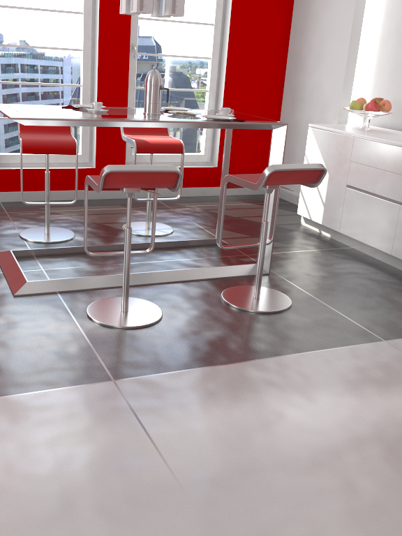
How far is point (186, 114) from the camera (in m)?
3.950
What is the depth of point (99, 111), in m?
3.801
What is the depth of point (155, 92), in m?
3.791
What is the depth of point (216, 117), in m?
3.802
